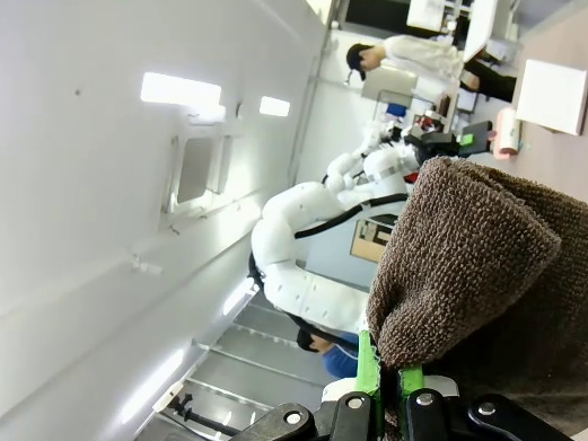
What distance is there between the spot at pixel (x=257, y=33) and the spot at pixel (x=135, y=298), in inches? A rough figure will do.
The distance is about 104 inches.

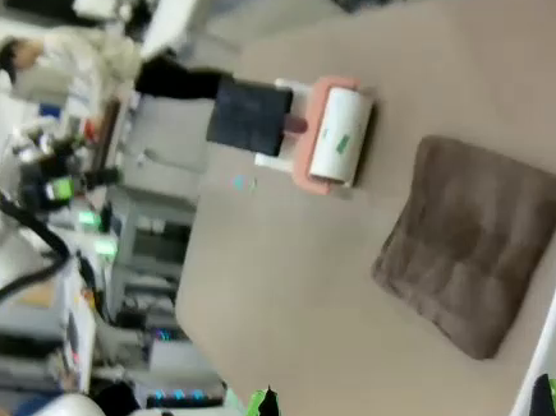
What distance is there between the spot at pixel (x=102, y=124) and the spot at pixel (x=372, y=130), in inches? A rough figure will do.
The distance is about 69 inches.

